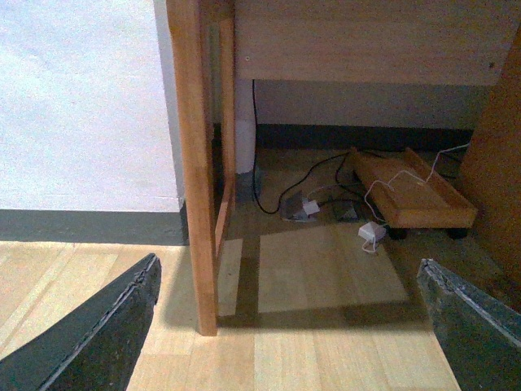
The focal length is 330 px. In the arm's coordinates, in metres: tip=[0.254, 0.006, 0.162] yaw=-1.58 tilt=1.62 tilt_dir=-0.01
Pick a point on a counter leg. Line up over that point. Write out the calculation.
Counter leg: at (195, 163)
Where the gripper would land: below the picture
Offset right in the picture ~ -0.096 m
Offset up in the picture ~ 0.351 m
Picture right, in the arm's axes = (cos(yaw), sin(yaw)) = (cos(-1.58), sin(-1.58)) = (-0.009, -1.000)
Picture up, in the arm's axes = (-sin(yaw), cos(yaw)) = (1.000, -0.009)
Move = offset right * picture right + offset up * picture up = -0.096 * (-0.009, -1.000) + 0.351 * (1.000, -0.009) = (0.352, 0.093) m
Target = tip + move = (0.254, 0.006) + (0.352, 0.093) = (0.606, 0.099) m
Distance to move = sqrt(0.352**2 + 0.093**2) = 0.364 m
Lined up before the move (within 0.02 m)? 0.364 >= 0.02, so no
